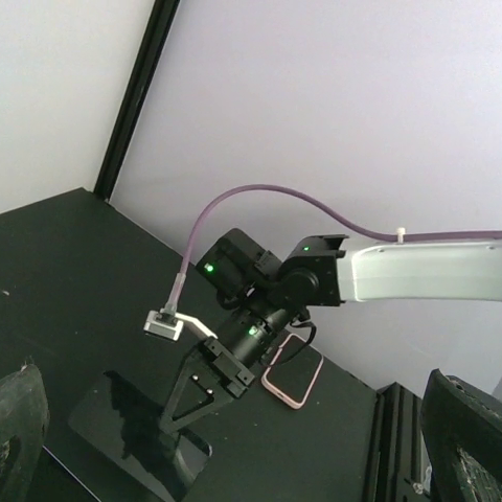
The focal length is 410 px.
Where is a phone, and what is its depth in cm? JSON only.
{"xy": [290, 381], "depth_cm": 66.9}
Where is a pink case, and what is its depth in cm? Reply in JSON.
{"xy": [267, 384], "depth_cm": 64.3}
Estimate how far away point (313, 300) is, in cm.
42.8
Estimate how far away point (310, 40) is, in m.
0.642
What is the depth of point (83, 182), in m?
0.829
